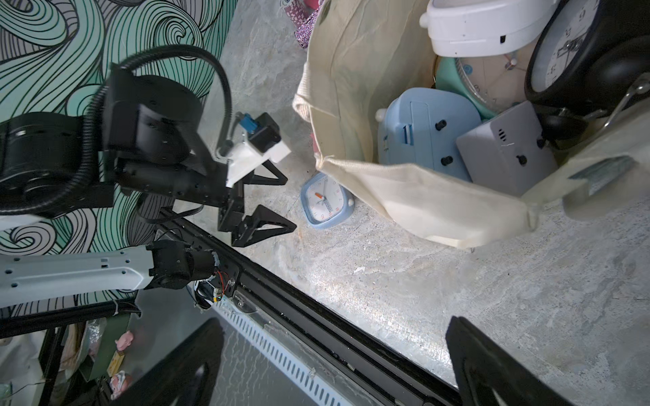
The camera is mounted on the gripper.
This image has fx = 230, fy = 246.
Operator: What side-to-side motion aligns the claw with the small black clock @ (590, 26) (inches)? A rough figure will do. Return JSON. Use signs: + is right.
Robot: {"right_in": 7}
Operator: Along the approach direction, how far must the gripper still advance to reach the light blue alarm clock @ (328, 202) (inches)? A rough figure will do. Return JSON.
Robot: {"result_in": 12}
Operator: What's the remaining forward stroke to the small black clock @ (590, 26) (inches)? A rough figure will do. Return JSON.
Robot: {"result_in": 5}
